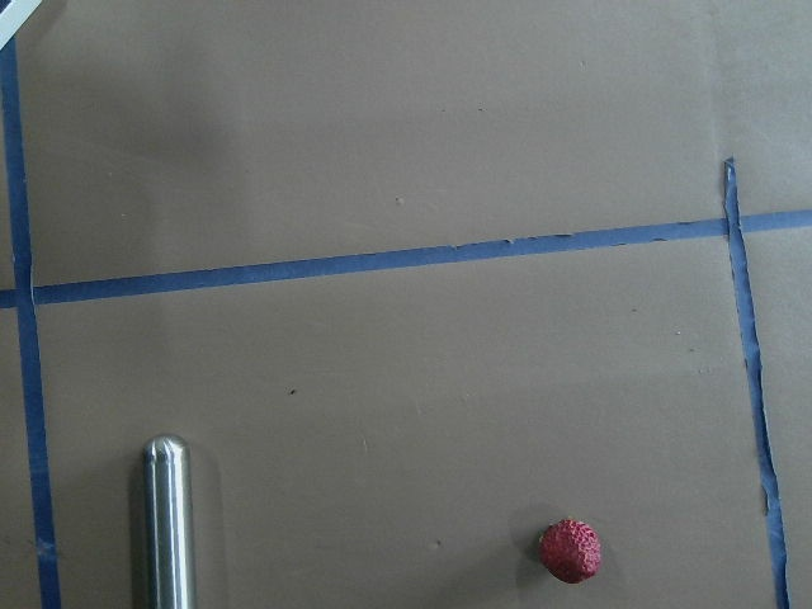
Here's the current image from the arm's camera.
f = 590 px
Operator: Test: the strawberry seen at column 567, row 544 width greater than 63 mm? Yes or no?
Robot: No
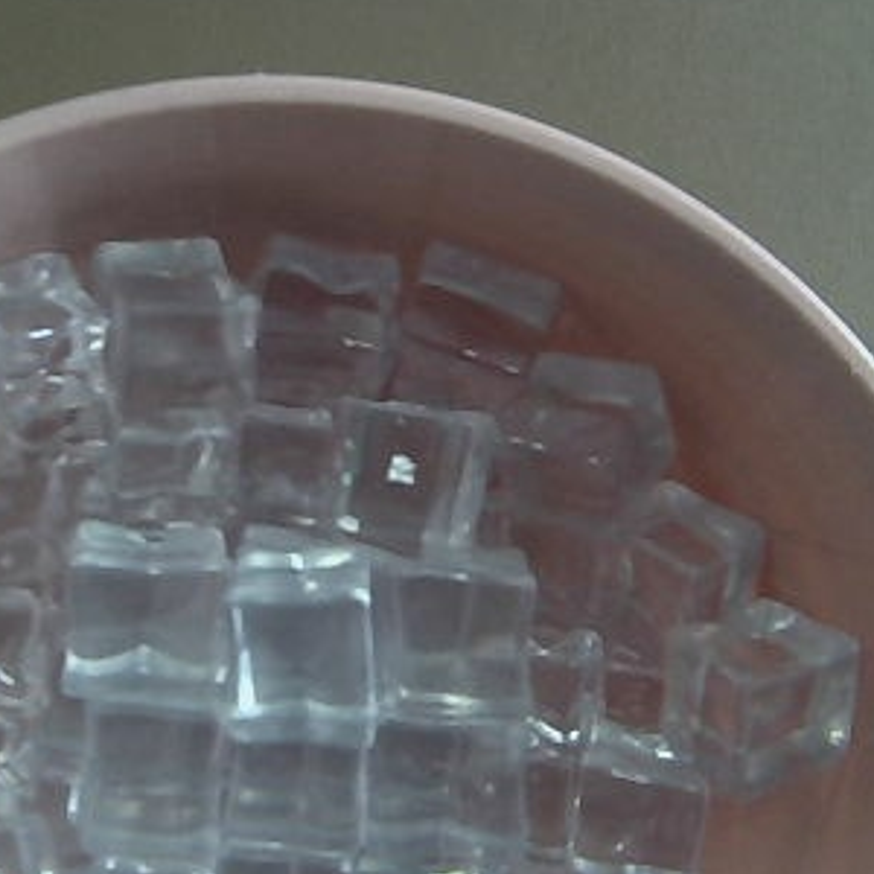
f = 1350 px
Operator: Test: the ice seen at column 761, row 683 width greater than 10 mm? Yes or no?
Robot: Yes
